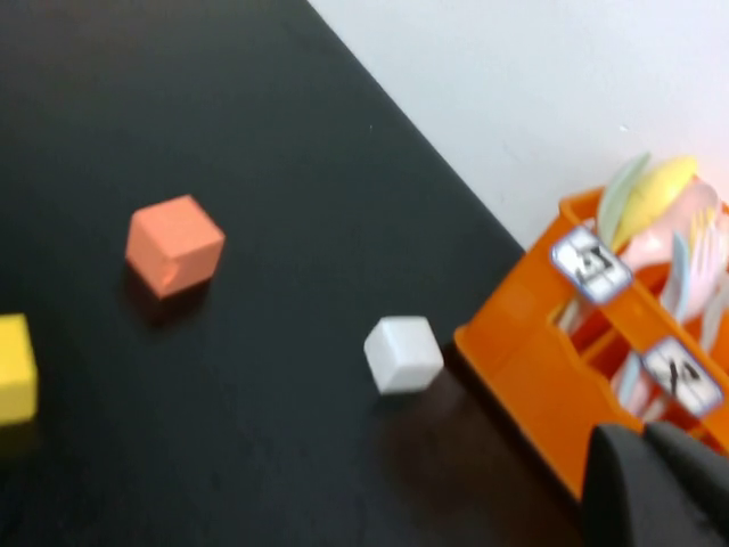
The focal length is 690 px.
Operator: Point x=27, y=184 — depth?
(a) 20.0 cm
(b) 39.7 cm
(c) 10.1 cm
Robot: b
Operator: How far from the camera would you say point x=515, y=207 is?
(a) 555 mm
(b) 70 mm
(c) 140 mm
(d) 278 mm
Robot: a
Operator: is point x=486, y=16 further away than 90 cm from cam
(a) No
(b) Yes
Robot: a
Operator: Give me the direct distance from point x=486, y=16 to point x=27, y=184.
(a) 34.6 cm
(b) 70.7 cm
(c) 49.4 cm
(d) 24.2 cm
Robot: a
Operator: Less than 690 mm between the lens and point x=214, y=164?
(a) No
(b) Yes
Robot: b
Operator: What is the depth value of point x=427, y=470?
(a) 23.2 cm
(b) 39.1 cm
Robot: b
